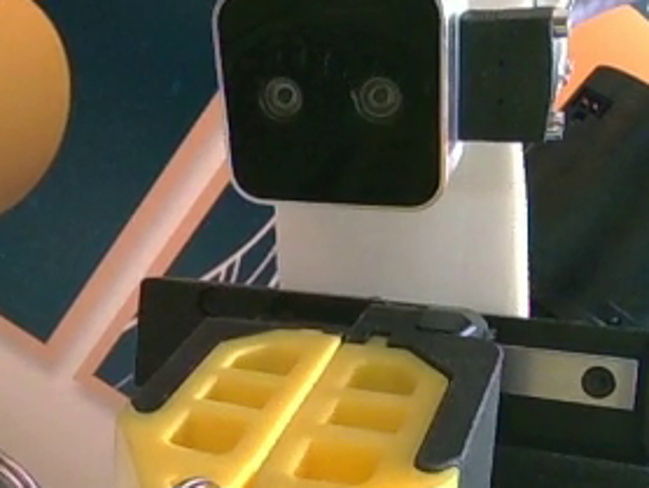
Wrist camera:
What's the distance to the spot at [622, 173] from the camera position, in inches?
9.4 inches
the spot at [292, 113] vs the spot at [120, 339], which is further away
The spot at [120, 339]
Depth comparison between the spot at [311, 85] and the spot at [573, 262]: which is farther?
The spot at [573, 262]
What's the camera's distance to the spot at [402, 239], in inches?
7.5 inches
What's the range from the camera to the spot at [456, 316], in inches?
6.6 inches
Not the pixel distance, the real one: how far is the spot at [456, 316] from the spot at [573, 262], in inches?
3.1 inches
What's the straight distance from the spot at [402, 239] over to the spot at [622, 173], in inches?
3.0 inches
